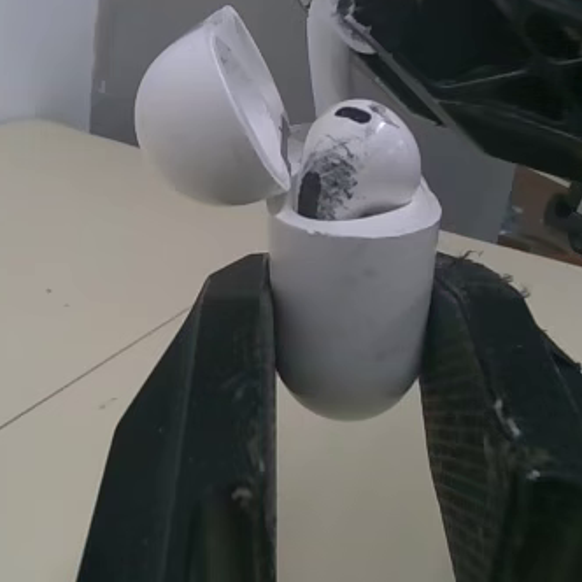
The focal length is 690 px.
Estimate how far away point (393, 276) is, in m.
0.076
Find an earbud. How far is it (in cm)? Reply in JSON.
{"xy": [360, 165], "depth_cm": 7.6}
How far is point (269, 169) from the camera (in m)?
0.076
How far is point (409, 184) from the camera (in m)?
0.078
